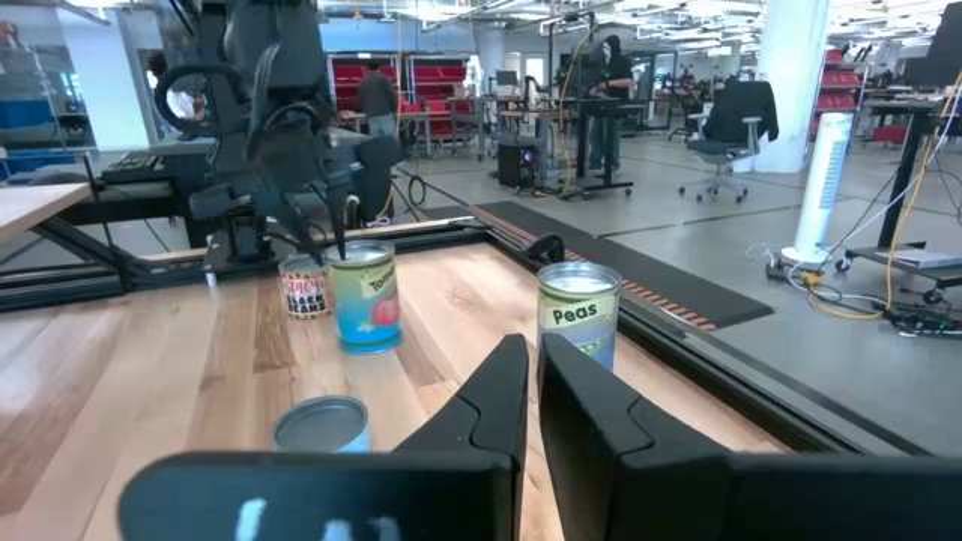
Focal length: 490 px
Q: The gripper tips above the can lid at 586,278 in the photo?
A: No.
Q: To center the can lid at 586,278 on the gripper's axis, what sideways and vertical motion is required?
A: Right 6.7cm, then down 8.6cm.
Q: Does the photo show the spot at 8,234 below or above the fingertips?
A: Above.
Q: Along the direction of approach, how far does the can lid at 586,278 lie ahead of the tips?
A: 27.4cm.
